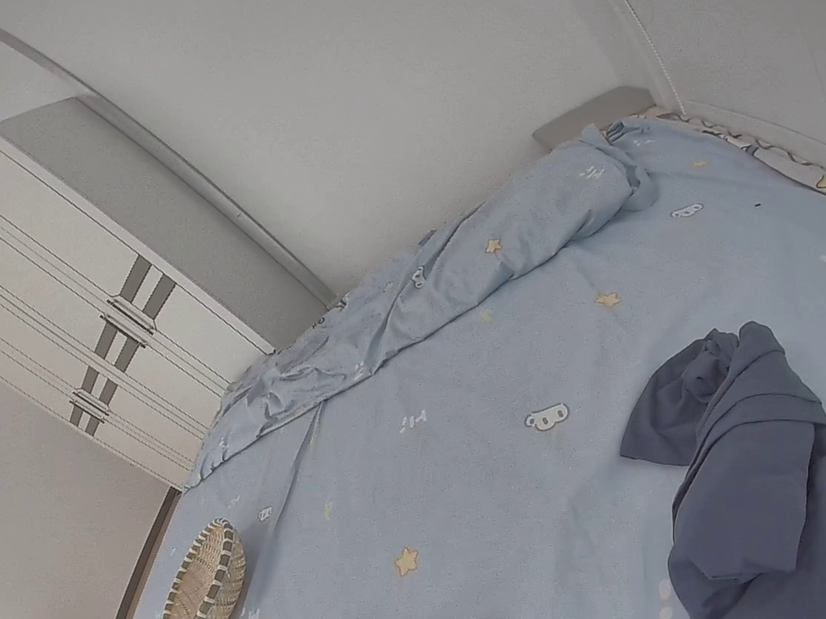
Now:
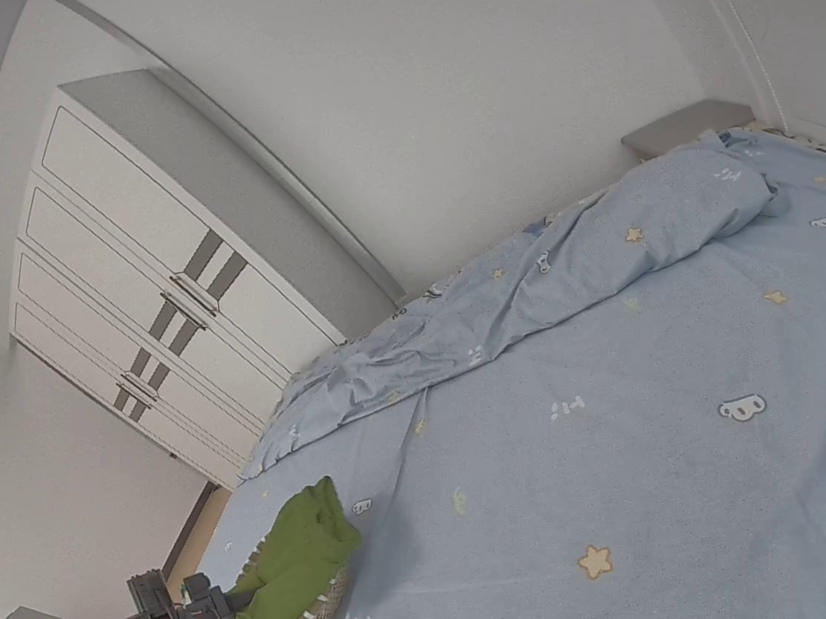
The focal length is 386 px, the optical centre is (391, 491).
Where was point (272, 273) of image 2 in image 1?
[200, 292]
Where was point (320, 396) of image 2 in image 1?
[242, 409]
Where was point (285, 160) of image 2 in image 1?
[211, 177]
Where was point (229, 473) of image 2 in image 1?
[182, 479]
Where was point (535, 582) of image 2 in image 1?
[365, 578]
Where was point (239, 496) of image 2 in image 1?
[183, 504]
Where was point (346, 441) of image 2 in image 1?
[261, 451]
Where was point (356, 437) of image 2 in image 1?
[269, 448]
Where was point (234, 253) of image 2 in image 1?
[163, 275]
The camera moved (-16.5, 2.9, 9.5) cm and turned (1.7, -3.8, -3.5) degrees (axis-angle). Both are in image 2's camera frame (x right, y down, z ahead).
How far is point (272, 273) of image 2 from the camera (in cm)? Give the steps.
Same point in image 1: (200, 292)
Lens distortion: too large to triangulate
Depth ≈ 123.8 cm
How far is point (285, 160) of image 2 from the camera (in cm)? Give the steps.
Same point in image 1: (211, 177)
Lens distortion: too large to triangulate
Depth ≈ 127.5 cm
